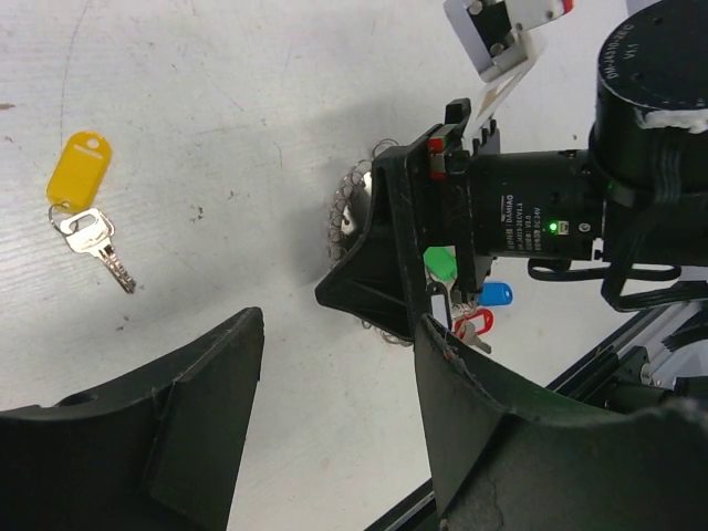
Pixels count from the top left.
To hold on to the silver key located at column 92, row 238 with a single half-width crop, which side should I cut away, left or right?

right

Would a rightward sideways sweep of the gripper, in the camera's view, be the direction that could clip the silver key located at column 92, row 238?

no

